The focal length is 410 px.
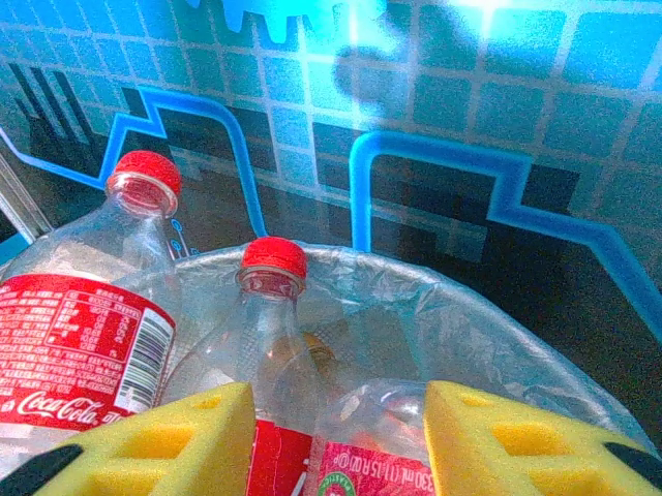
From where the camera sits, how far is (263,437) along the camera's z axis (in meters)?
0.124

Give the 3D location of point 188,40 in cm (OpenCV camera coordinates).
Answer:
(-10.9, -16.0, 30.3)

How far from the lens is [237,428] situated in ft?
0.256

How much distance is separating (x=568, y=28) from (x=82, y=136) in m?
0.499

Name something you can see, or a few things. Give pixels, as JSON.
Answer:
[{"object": "pink-labelled bottle", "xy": [379, 465]}]

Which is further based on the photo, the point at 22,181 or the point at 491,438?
the point at 22,181

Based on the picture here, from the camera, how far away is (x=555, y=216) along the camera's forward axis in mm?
241

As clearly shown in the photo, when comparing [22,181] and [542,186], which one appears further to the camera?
[22,181]

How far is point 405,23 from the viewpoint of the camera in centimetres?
21.9

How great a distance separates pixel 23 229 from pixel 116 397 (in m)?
0.782

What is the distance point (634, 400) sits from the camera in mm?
293

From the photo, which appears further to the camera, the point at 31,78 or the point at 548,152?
the point at 31,78

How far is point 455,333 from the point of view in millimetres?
163

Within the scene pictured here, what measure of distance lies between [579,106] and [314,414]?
19.3cm

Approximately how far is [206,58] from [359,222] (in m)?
0.172

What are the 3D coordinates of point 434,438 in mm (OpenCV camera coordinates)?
(22, 40, 86)

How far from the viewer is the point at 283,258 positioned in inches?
6.99

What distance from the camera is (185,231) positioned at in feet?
1.600
